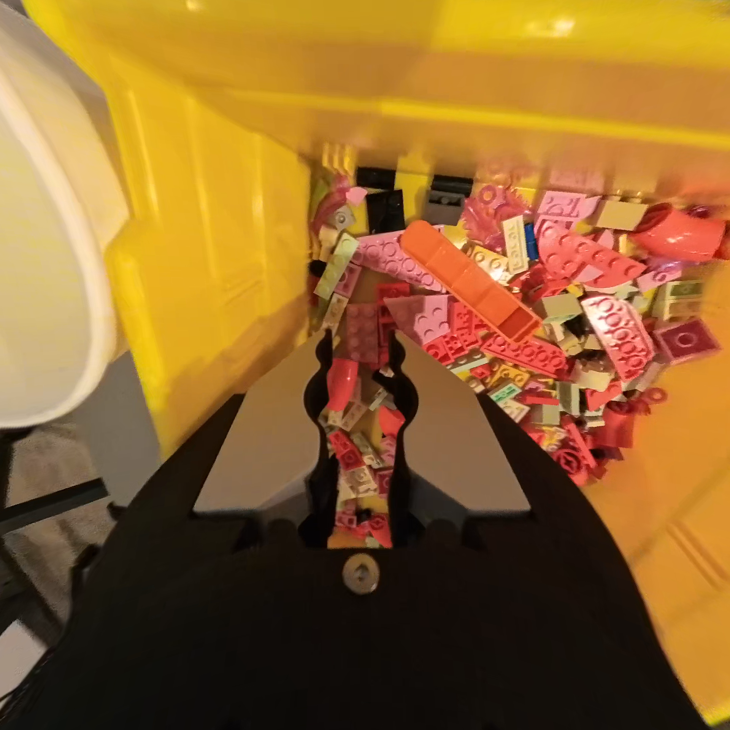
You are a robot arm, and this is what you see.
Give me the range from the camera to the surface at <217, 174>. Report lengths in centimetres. around 7.8 centimetres
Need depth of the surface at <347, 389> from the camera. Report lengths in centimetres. around 16.8 centimetres
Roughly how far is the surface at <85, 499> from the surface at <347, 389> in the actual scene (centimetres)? around 125.2 centimetres
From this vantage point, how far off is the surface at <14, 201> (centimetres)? around 4.9 centimetres
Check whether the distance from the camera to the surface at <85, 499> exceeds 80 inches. no
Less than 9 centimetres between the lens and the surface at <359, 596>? yes
